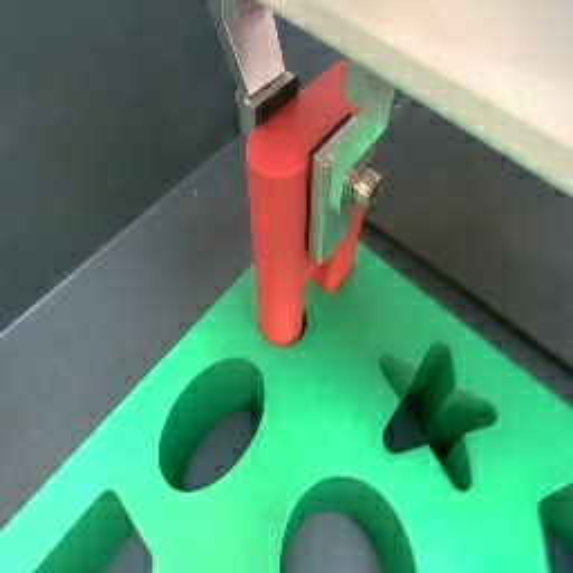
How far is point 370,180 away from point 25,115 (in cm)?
22.6

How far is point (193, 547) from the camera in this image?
14.0 centimetres

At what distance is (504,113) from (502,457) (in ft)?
0.446

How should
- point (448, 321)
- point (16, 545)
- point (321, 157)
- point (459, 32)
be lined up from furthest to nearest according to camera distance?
1. point (448, 321)
2. point (16, 545)
3. point (321, 157)
4. point (459, 32)

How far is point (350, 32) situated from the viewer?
0.077m

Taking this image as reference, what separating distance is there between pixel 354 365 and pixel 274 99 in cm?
10.4

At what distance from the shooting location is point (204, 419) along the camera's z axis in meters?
0.200

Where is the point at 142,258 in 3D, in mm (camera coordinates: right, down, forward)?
(-109, -16, 276)

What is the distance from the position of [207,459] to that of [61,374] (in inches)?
4.36

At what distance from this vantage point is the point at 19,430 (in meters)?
0.212

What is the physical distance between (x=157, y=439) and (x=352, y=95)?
0.135 meters

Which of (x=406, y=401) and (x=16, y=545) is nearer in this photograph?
(x=16, y=545)

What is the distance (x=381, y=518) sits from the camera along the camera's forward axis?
0.519 feet

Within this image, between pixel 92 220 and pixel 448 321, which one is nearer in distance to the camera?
pixel 448 321

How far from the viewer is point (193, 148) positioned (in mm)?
316

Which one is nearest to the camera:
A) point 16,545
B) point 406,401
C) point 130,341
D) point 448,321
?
point 16,545

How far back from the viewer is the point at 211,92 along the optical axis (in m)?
0.312

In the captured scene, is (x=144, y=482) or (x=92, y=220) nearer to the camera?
(x=144, y=482)

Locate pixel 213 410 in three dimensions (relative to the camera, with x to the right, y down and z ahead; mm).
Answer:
(-38, 54, 202)

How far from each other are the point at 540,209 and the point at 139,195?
0.970 ft

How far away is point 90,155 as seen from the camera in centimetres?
25.3

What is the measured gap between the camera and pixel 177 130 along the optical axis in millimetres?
299

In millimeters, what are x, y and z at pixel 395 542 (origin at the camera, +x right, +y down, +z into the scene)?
(51, 85, 153)
